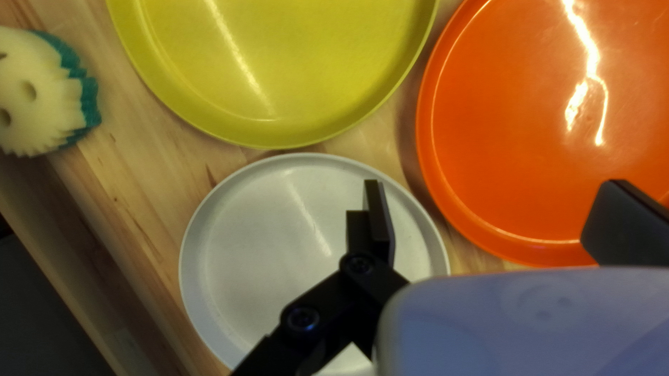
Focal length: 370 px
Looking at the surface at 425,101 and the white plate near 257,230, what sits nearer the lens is the surface at 425,101.
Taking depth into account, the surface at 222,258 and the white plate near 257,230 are 47 millimetres apart.
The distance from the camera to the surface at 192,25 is 303 millimetres.
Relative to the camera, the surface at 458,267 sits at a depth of 349 millimetres.
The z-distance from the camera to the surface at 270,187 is 337 millimetres.
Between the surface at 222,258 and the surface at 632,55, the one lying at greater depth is the surface at 222,258.
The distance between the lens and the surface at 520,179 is 316 millimetres.
